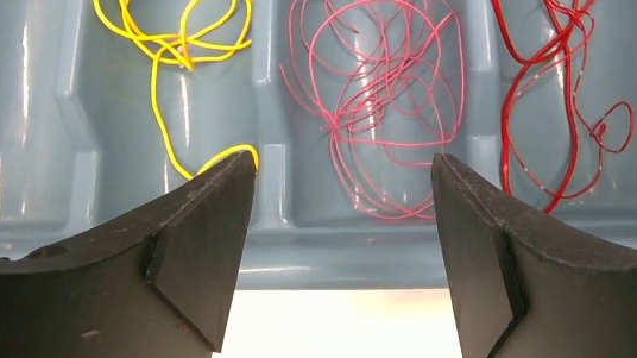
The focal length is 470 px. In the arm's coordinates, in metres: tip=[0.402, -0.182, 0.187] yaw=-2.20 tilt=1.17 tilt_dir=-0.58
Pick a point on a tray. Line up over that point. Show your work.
Tray: at (369, 230)
Spot straight below the gripper: (384, 204)
Gap right in the image ≈ -0.005 m
Gap up in the image ≈ -0.019 m
Image right, in the arm's axes = (cos(yaw), sin(yaw)) = (cos(-2.20), sin(-2.20)) = (-0.589, -0.808)
Image up, in the arm's axes = (-sin(yaw), cos(yaw)) = (0.808, -0.589)
Move = gap right * image right + gap up * image up = -0.005 * (-0.589, -0.808) + (-0.019) * (0.808, -0.589) = (-0.012, 0.015) m
Target = tip + move = (0.402, -0.182) + (-0.012, 0.015) = (0.390, -0.167) m
Distance to move = sqrt((-0.012)^2 + 0.015^2) = 0.019 m
Lined up before moving (within 0.02 m)? 0.019 < 0.02, so yes
